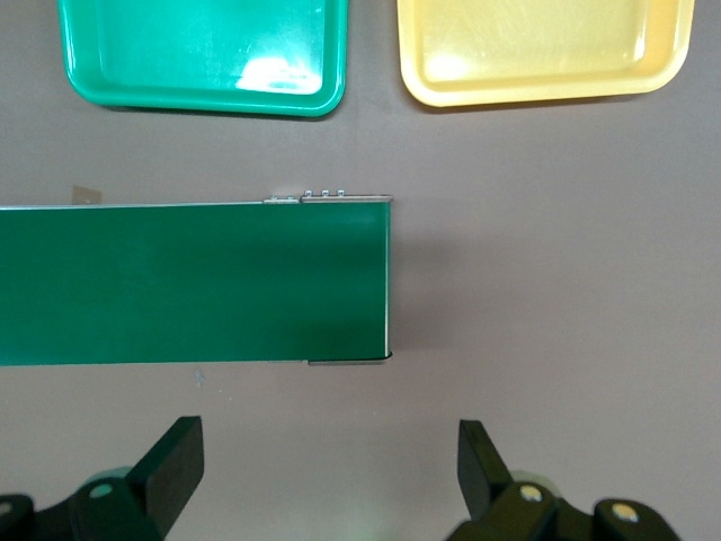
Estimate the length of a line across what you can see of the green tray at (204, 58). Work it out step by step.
Physical size ≈ 25.4 cm
Opposite edges: (63, 58), (346, 58)
Apparent size = 346 − 63 = 283 px
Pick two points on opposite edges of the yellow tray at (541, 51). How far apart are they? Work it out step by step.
Physical size ≈ 26.3 cm
Opposite edges: (400, 54), (686, 54)
Apparent size = 686 − 400 = 286 px
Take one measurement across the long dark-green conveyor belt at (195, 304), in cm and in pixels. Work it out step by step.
Physical size ≈ 14.7 cm
Opposite edges: (194, 204), (196, 361)
Apparent size = √((196 − 194)² + (361 − 204)²) = 157 px
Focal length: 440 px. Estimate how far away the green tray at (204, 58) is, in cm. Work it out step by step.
Distance from the camera = focal length × physical size / apparent size = 440 × 25.4 / 283 = 39.5 cm
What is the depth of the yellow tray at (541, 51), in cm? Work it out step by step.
Distance from the camera = focal length × physical size / apparent size = 440 × 26.3 / 286 = 40.5 cm
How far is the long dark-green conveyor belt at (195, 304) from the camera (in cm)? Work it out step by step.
Distance from the camera = focal length × physical size / apparent size = 440 × 14.7 / 157 = 41.2 cm
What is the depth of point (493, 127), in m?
0.435
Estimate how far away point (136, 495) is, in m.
0.112
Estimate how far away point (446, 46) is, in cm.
41.5
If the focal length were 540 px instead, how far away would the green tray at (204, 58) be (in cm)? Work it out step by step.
Distance from the camera = focal length × physical size / apparent size = 540 × 25.4 / 283 = 48.5 cm
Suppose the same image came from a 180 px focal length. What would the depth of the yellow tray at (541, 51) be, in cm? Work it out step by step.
Distance from the camera = focal length × physical size / apparent size = 180 × 26.3 / 286 = 16.6 cm
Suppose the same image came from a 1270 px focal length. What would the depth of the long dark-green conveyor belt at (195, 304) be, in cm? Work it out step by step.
Distance from the camera = focal length × physical size / apparent size = 1270 × 14.7 / 157 = 118.9 cm
